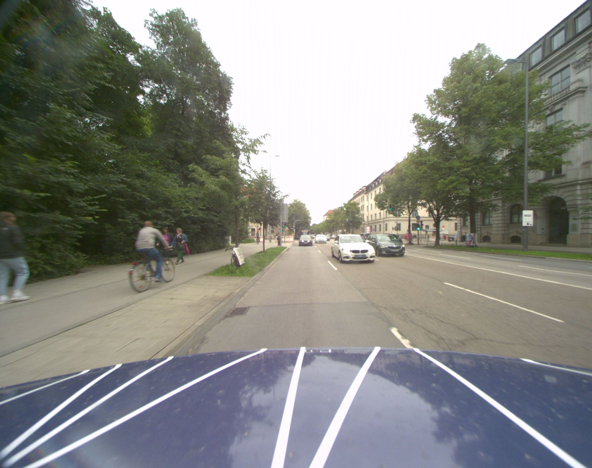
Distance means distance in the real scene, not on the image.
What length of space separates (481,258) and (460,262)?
5.23 m

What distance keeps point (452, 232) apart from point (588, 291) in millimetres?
66623

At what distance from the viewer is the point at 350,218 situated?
2979 inches

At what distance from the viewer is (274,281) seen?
8071 millimetres

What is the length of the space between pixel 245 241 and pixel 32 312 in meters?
29.3

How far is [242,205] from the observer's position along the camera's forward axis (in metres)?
8.69

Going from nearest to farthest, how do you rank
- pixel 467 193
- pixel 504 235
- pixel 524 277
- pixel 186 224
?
pixel 524 277 → pixel 186 224 → pixel 467 193 → pixel 504 235

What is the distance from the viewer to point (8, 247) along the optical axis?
14.0 feet

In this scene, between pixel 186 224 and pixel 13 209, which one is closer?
pixel 13 209

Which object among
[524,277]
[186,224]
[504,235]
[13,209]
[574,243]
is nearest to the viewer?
[13,209]

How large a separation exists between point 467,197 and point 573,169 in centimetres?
1209

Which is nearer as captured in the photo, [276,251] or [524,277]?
[524,277]

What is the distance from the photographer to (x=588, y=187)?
18729 mm

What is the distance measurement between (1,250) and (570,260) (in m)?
24.3

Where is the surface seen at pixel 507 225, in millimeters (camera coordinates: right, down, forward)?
(26628, -1083, 26854)

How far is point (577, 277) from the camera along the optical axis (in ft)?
27.4

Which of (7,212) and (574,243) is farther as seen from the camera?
(574,243)

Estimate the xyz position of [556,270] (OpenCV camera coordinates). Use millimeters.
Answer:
(12798, 1780, 10375)

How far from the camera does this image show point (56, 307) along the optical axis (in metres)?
4.71

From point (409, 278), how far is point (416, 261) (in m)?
5.89

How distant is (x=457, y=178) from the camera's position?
22.0 m

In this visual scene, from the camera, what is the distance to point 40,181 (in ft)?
19.5

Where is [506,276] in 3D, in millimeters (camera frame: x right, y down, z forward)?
(8184, 1652, 8250)
